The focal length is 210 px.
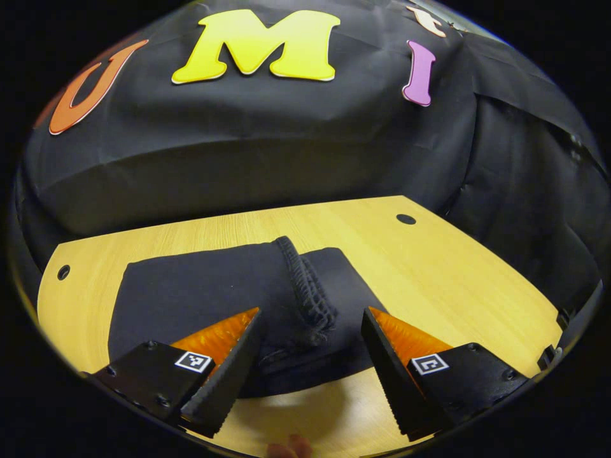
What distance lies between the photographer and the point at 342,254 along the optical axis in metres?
0.300

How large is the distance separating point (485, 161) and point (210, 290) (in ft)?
2.964

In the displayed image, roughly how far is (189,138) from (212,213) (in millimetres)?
209

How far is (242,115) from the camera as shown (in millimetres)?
341

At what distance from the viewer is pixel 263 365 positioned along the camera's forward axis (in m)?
0.143

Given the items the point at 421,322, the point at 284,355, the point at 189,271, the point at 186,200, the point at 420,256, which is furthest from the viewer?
the point at 186,200

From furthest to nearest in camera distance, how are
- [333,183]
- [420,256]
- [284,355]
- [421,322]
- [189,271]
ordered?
1. [333,183]
2. [420,256]
3. [189,271]
4. [421,322]
5. [284,355]

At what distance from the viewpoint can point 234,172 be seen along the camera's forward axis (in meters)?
0.416

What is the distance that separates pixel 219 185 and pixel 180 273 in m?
0.254

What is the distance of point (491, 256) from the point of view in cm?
31.3

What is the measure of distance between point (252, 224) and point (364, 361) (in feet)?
1.176

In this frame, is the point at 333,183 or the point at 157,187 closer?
the point at 157,187

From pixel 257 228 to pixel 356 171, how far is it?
12.68 inches

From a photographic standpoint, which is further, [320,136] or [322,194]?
[322,194]

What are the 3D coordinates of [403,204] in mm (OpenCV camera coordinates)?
(284, -83, 538)

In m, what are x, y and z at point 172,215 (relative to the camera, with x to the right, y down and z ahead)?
(-0.320, -0.039, 0.411)

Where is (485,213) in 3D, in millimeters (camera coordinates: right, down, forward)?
(754, -82, 603)

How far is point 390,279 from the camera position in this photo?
0.891 ft

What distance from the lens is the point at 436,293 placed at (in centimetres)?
23.9

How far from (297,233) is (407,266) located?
0.698 feet

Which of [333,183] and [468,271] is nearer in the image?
[468,271]

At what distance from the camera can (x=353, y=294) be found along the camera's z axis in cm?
22.8

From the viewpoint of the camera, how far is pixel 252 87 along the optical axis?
0.309m
